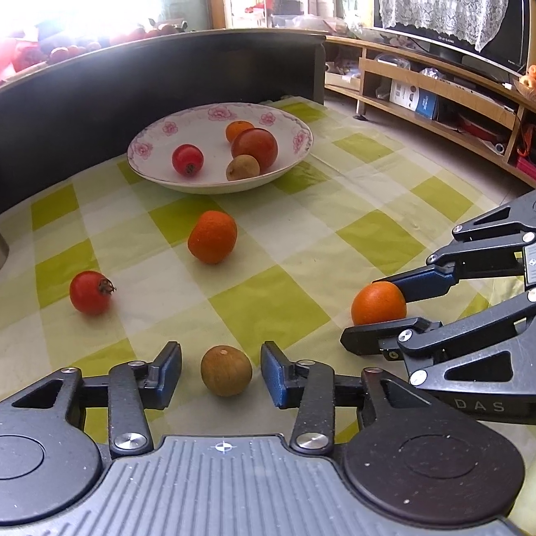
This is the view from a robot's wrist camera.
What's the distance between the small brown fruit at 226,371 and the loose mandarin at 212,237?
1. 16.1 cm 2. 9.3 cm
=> 2
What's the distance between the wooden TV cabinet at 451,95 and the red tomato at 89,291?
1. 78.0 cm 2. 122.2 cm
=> 2
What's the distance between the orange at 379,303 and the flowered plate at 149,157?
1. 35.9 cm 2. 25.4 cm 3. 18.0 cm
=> 2
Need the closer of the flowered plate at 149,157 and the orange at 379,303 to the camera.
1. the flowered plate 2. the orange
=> 2
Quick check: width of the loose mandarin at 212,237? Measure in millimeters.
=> 29 mm
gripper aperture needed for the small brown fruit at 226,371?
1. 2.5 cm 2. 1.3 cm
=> 1
